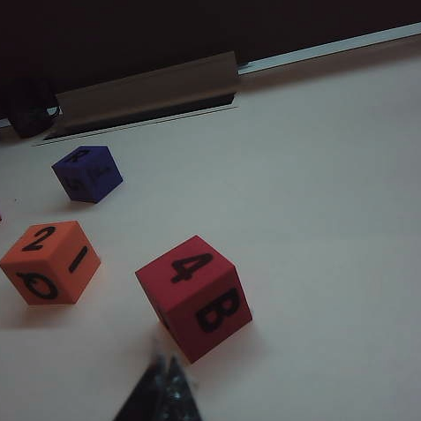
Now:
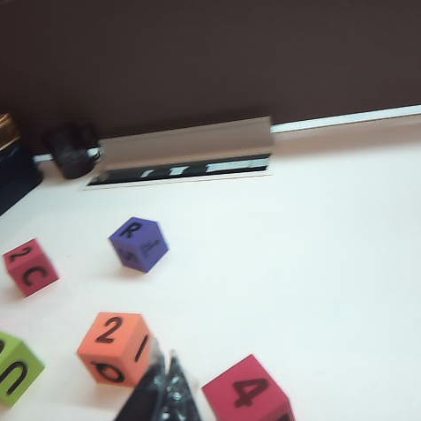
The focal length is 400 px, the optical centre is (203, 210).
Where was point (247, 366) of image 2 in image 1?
[190, 246]
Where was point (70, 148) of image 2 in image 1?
[24, 105]
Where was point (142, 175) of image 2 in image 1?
[101, 125]
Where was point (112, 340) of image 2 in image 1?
[41, 246]
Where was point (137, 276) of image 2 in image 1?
[86, 207]
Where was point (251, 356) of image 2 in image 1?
[195, 236]
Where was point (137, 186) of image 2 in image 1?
[95, 134]
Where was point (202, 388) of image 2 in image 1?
[136, 273]
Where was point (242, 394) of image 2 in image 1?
[181, 271]
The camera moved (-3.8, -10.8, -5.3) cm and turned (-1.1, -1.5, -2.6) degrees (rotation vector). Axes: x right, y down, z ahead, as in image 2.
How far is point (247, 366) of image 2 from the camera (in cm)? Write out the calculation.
Same point in image 1: (190, 246)
Lens distortion: small
Corrected for the turn = (190, 246) rotated by (1.1, 1.5, 2.6) degrees = (199, 238)
Parallax in y = 238 - 366 = -128 px
Pixels from centre = 238 - 210 = 28 px
Depth = (focal length * move down - pixels from centre * move ahead) / parallax = (400 * (-10.8) - 28 * (-5.3)) / (-128) = (-4320 - (-148.4)) / (-128) = -4171.6 / (-128) = 32.6 cm
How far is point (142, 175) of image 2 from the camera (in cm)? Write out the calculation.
Same point in image 1: (101, 125)
Lens distortion: small
Corrected for the turn = (101, 125) rotated by (1.1, 1.5, 2.6) degrees = (116, 113)
Parallax in y = 113 - 175 = -62 px
Pixels from centre = 113 - 210 = -97 px
Depth = (focal length * move down - pixels from centre * move ahead) / parallax = (400 * (-10.8) - (-97) * (-5.3)) / (-62) = (-4320 - 514.1) / (-62) = -4834.1 / (-62) = 78.0 cm
